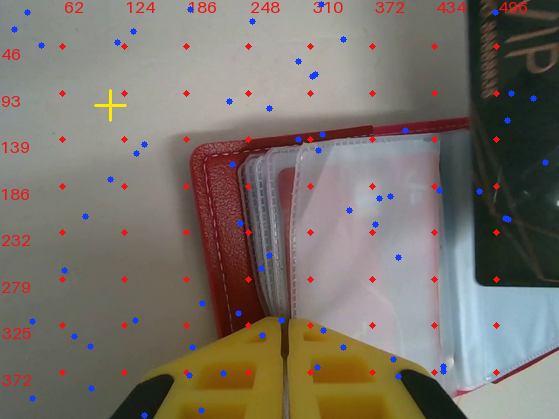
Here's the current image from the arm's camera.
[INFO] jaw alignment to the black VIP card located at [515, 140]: 2 inches right, 2 inches up.
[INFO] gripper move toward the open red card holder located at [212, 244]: 1 inch left, 1 inch up, 0 inches forward.
